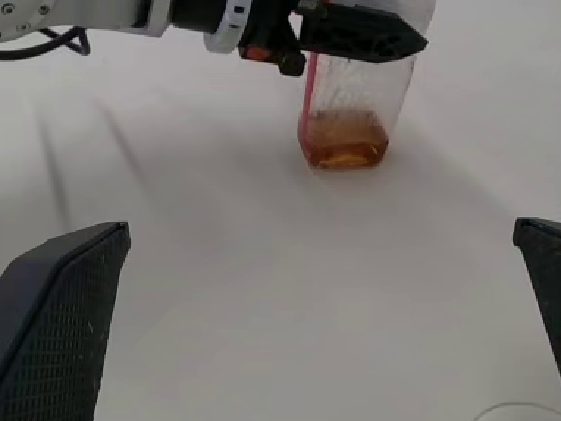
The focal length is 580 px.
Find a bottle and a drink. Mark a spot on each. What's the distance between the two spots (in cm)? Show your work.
Bottle: pixel (353, 103), depth ≈ 35.9 cm
Drink: pixel (342, 140), depth ≈ 37.6 cm
Difference in the image plane ≈ 2.2 cm
Depth difference = 37.6 − 35.9 = 1.7 cm
Total distance = √(difference in the image plane² + depth difference²) = √(2.2² + 1.7²) = 2.8 cm
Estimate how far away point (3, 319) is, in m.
0.07
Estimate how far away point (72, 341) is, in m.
0.07
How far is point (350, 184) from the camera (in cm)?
37.0
